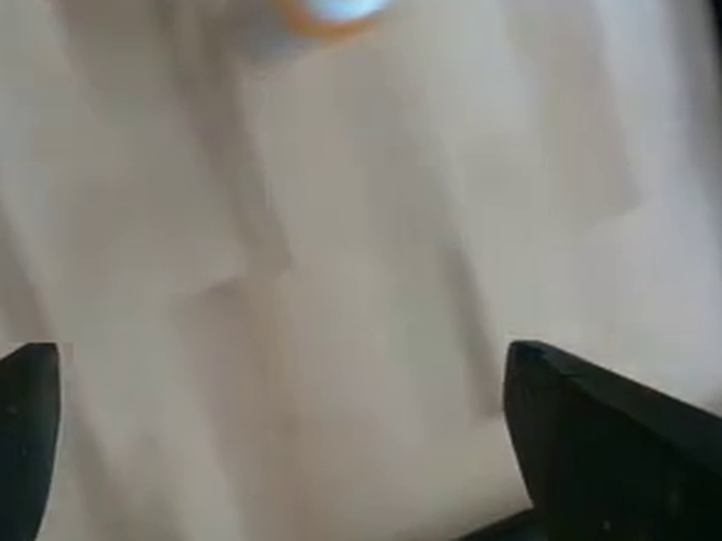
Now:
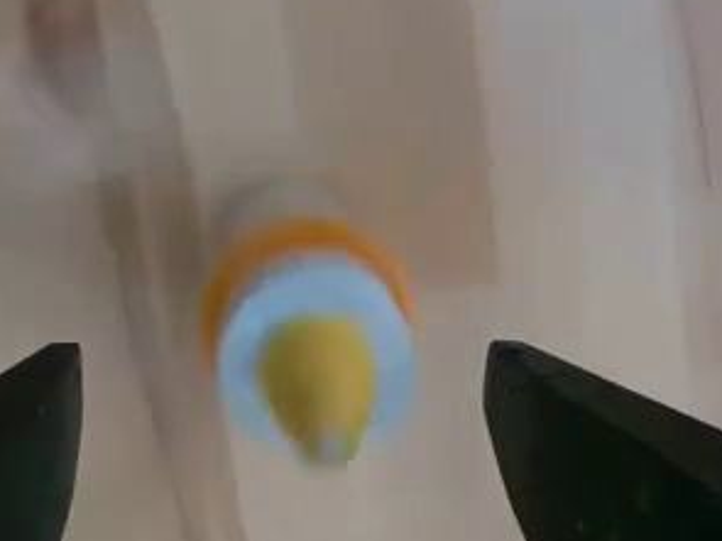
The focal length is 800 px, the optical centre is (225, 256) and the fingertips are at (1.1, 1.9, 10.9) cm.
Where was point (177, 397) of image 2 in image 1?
[219, 119]
